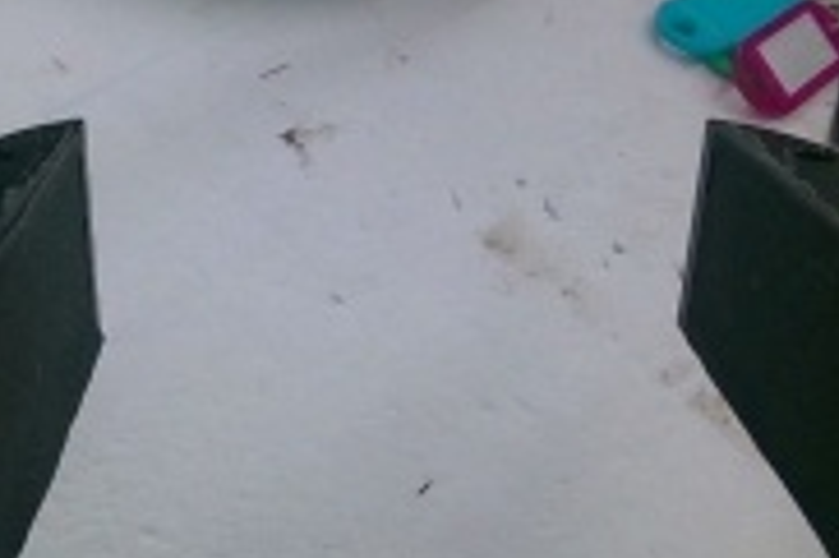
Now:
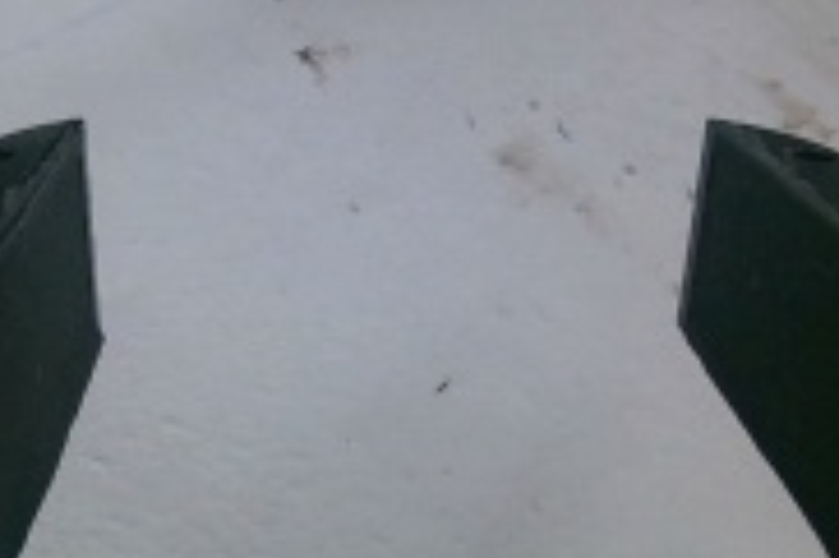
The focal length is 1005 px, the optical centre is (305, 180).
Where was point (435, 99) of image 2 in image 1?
[421, 179]
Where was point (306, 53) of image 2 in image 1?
[290, 134]
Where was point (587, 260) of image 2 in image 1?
[574, 347]
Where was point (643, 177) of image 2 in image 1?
[631, 256]
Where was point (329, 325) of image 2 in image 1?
[310, 424]
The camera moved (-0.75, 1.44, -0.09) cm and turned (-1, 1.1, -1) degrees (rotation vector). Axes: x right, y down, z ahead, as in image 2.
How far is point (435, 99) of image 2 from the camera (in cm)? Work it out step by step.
In image 1: (421, 179)
Lens distortion: small
Without the rotation = (421, 179) rotated by (1, -1.1, 1) degrees = (402, 163)
Disparity in y = 163 - 99 = 64 px
Pixels from centre = 163 - 180 = -17 px
Depth = (focal length · move down - pixels from centre · move ahead) / disparity = (1005 · 1.44 - (-17) · (-0.09)) / 64 = (1447.2 - 1.53) / 64 = 1445.67 / 64 = 22.6 cm
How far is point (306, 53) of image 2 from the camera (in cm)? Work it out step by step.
In image 1: (290, 134)
Lens distortion: small
Without the rotation = (290, 134) rotated by (1, -1.1, 1) degrees = (272, 116)
Disparity in y = 116 - 53 = 63 px
Pixels from centre = 116 - 180 = -64 px
Depth = (focal length · move down - pixels from centre · move ahead) / disparity = (1005 · 1.44 - (-64) · (-0.09)) / 63 = (1447.2 - 5.76) / 63 = 1441.44 / 63 = 22.9 cm
